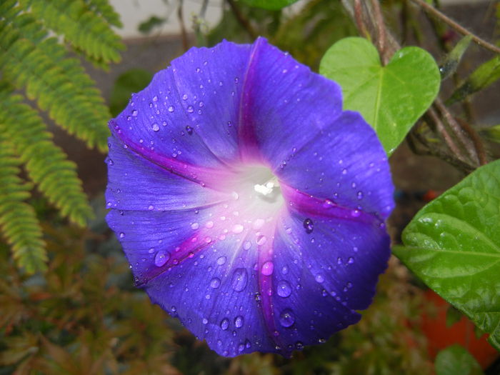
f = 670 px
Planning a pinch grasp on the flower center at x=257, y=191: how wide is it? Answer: roughly 0.5 inches
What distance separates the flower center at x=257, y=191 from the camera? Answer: roughly 7.2 inches
